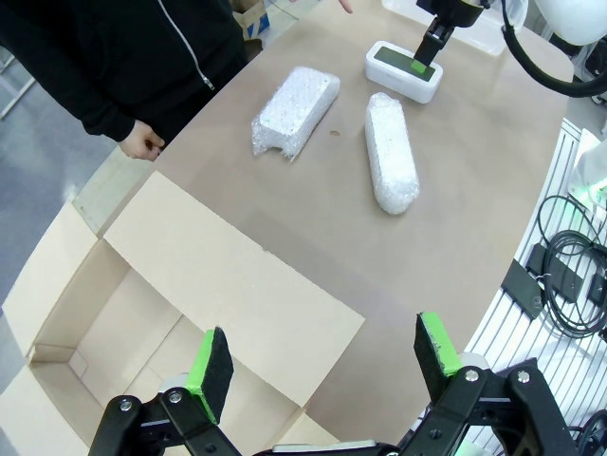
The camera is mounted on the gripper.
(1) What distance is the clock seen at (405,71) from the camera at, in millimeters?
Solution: I'd say 533 millimeters.
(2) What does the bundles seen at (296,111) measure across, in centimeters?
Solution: About 8.5 centimeters across.
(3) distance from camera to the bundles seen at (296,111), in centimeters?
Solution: Approximately 51.7 centimeters.
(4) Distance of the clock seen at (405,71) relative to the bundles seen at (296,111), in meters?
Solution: I'd say 0.209 meters.
